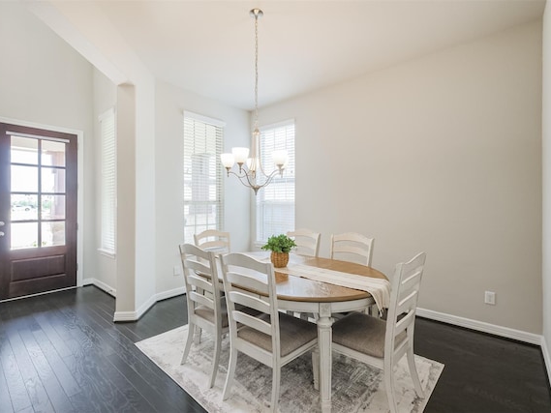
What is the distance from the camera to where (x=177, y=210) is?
401 cm

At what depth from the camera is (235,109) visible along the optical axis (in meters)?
4.79

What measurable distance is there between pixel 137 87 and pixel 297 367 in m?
3.34

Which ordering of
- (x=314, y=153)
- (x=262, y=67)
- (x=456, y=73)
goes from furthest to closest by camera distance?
(x=314, y=153) → (x=262, y=67) → (x=456, y=73)

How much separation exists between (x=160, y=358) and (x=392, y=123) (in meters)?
3.39

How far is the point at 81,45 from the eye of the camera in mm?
2506

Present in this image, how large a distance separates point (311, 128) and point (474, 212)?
2308mm

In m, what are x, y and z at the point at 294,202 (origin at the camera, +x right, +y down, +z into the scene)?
(0.30, -0.06, 4.33)

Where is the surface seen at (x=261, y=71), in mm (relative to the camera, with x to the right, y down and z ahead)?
(-164, -1676, 3498)

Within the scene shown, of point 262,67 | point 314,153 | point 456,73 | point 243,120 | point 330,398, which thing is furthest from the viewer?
point 243,120

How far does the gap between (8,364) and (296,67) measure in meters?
3.96

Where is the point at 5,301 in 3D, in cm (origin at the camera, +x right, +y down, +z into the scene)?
(-356, 125, 381)

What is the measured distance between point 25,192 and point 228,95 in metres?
3.13

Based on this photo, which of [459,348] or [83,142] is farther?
[83,142]

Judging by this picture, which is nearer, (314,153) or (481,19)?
(481,19)

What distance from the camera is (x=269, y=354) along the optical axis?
1.72 m

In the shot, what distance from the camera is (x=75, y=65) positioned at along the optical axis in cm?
440

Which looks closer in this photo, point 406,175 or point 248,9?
point 248,9

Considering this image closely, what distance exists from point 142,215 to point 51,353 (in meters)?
1.54

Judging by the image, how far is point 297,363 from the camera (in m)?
2.29

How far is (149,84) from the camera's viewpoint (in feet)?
11.7

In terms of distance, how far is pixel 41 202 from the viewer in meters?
4.09

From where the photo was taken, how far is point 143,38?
9.39ft
